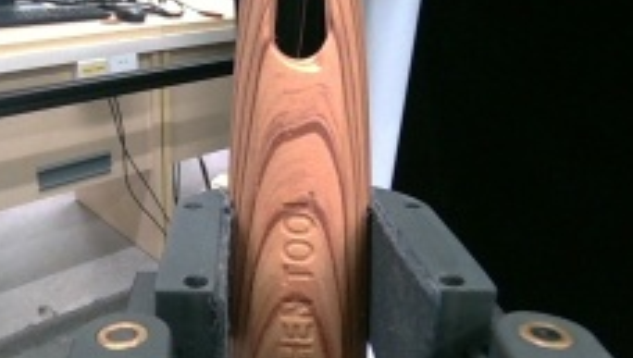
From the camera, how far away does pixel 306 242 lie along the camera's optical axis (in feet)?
0.328

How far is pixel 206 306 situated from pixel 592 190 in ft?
3.966

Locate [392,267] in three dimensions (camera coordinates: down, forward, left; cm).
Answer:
(1.4, 9.3, -1.1)

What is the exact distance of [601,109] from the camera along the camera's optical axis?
1.130 meters

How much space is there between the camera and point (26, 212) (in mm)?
2134

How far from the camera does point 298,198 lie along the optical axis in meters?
0.099

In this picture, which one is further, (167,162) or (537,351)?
(167,162)

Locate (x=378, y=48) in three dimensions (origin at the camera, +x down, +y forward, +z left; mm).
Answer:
(-44, 211, -20)

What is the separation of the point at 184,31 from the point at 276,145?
1642 mm

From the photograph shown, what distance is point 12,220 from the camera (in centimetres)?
207.0

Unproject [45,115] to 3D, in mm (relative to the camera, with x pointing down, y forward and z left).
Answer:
(-166, 1483, 697)

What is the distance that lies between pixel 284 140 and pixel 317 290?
0.025m

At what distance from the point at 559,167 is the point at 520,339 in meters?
1.209

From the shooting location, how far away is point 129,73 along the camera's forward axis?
1265 millimetres

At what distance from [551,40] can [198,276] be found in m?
1.197

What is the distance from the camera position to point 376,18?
0.206 metres

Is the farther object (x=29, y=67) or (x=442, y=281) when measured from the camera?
(x=29, y=67)

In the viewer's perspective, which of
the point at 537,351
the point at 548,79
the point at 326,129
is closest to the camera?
the point at 537,351

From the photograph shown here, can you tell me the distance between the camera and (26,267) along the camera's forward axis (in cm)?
181.4

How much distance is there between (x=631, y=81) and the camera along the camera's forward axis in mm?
1091

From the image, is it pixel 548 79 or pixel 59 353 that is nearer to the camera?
pixel 548 79

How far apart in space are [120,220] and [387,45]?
1.960 metres

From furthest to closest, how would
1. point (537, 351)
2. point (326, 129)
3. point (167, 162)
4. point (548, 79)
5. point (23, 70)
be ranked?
point (167, 162), point (23, 70), point (548, 79), point (326, 129), point (537, 351)
